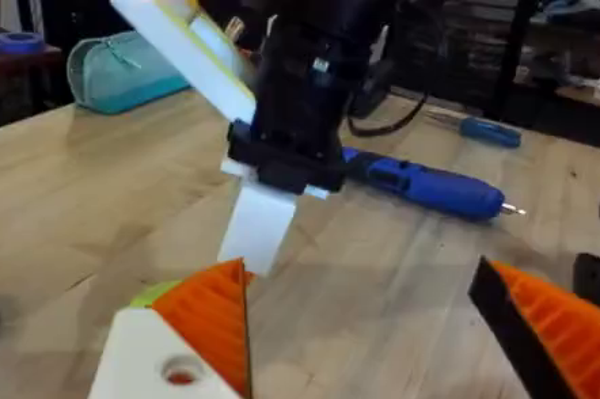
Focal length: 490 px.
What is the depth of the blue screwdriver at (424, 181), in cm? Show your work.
Real size ≈ 4.7 cm
Edges: (418, 206), (429, 167)
Size in pixels = √((429 − 418)² + (206 − 167)²) = 41 px
Depth = focal length × real size ÷ size in pixels = 490 × 4.7 ÷ 41 = 56.2 cm
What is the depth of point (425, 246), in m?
0.52
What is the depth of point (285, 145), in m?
0.27
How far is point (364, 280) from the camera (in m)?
0.46
